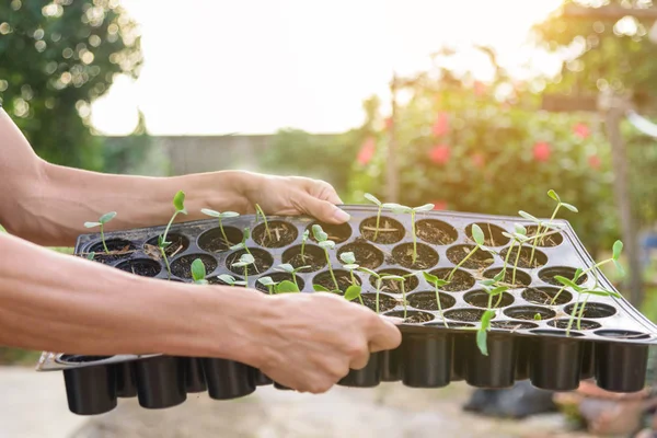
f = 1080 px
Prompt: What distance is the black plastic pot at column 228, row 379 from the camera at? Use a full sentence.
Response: The black plastic pot at column 228, row 379 has a depth from the camera of 70.1 cm.

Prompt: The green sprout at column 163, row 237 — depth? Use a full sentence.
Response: The camera is separated from the green sprout at column 163, row 237 by 81.6 cm.

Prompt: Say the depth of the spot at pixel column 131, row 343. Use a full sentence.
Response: From the viewpoint of this photo, the spot at pixel column 131, row 343 is 62.0 cm away.

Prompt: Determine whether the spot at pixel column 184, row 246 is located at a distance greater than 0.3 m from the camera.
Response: yep

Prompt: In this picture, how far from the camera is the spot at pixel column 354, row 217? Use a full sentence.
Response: The spot at pixel column 354, row 217 appears at a camera distance of 85.4 cm.

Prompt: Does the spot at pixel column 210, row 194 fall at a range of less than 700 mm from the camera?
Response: nope

